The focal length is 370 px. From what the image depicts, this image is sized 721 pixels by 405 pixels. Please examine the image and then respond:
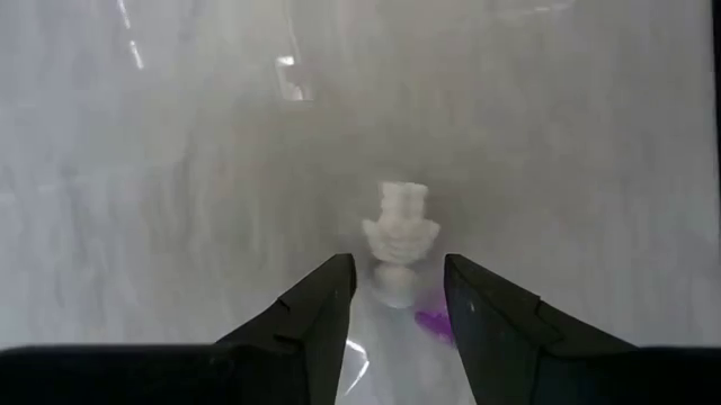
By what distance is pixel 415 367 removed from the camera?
0.115m

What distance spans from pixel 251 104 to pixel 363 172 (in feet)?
0.110

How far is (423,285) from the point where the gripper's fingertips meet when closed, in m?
0.009

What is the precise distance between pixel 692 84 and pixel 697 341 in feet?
0.326

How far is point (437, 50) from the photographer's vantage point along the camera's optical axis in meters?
0.099

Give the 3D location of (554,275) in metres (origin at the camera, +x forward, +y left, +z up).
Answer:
(0.121, -0.064, -0.023)

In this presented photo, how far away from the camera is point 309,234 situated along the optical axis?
10.0 centimetres

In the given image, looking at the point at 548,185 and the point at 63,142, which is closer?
the point at 63,142

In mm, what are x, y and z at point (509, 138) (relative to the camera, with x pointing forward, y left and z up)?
(109, -44, 20)

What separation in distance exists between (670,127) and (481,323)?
0.342 ft

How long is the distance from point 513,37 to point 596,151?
0.047m

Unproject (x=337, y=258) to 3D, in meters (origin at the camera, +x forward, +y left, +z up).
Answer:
(0.101, 0.007, -0.014)

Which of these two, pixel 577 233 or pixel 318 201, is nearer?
pixel 318 201

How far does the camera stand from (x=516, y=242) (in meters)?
0.116

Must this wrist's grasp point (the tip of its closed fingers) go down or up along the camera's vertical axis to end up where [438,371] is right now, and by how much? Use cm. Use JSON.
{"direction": "down", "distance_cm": 3.5}

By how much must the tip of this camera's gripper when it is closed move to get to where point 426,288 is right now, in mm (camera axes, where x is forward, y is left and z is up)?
(1, -9, -6)

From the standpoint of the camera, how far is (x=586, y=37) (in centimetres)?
10.9

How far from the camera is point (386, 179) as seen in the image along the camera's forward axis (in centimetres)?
10.2

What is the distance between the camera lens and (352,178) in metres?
0.100

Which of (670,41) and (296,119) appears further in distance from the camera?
(670,41)

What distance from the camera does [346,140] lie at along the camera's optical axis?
98mm

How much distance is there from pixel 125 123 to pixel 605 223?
146 millimetres

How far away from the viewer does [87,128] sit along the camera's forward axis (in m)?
0.083

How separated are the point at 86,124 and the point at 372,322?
89mm

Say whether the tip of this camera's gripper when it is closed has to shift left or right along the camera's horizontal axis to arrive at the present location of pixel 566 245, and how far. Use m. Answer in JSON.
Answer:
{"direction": "right", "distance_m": 0.057}
